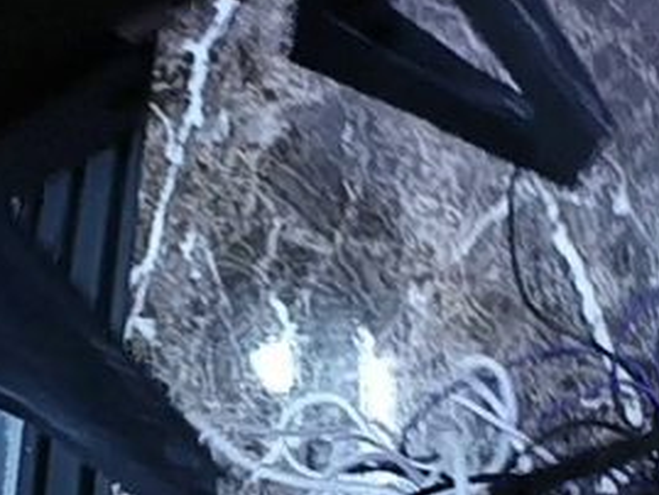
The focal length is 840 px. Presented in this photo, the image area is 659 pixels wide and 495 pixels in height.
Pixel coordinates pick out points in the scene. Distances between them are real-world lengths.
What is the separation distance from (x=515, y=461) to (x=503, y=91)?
15.8 centimetres

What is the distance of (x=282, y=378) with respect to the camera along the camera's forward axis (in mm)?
320

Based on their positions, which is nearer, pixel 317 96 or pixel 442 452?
pixel 442 452

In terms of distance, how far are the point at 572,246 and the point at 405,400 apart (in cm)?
8.0

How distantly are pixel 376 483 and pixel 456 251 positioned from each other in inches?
3.55

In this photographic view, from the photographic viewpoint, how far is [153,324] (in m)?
0.36

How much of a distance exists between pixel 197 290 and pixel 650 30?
0.22 meters

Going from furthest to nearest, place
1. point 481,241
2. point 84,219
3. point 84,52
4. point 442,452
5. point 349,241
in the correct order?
point 84,219, point 349,241, point 481,241, point 442,452, point 84,52

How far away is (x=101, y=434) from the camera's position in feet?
0.34

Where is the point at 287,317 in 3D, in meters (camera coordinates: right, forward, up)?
(-0.016, 0.330, -0.028)

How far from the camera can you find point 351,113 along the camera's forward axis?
1.179ft

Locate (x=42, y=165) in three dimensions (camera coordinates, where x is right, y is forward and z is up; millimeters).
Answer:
(-53, 150, 16)

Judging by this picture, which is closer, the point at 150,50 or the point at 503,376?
the point at 150,50

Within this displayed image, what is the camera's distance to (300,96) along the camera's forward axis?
0.38m

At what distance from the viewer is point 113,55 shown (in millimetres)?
149

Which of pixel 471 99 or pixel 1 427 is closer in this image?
pixel 471 99

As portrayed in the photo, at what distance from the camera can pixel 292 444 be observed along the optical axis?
1.001 feet

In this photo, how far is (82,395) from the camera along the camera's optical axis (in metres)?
0.10

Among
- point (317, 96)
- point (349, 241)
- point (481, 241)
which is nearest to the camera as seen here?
point (481, 241)

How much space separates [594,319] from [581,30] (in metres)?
0.12

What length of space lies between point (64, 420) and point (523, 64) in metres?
0.09

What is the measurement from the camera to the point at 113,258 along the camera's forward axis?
38.9 centimetres

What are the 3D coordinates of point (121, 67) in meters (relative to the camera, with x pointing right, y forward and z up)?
(-0.039, 0.152, 0.034)
